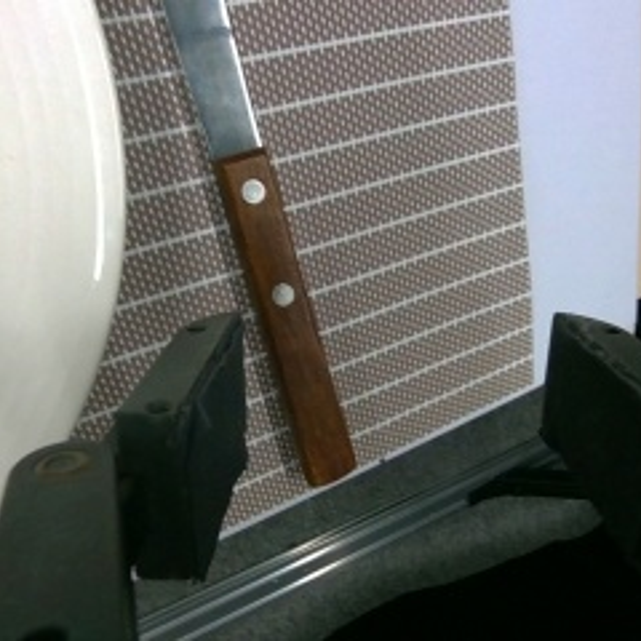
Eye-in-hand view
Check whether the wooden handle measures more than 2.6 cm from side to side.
no
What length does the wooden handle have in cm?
~9.5 cm
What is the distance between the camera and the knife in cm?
~17.0 cm
